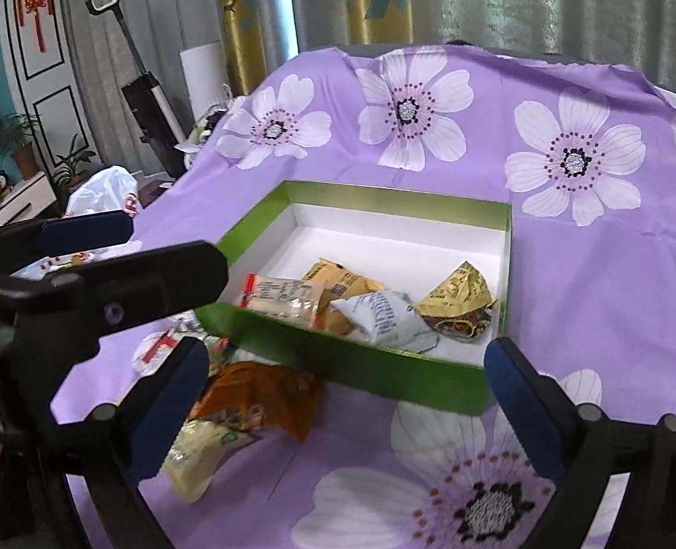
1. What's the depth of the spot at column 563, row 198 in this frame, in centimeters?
41.0
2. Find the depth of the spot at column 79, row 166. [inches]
70.0
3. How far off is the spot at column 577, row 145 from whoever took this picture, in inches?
15.8
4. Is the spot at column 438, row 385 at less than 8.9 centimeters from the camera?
no
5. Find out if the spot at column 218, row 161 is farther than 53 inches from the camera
no
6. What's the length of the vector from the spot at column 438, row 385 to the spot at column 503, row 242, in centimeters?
19.6
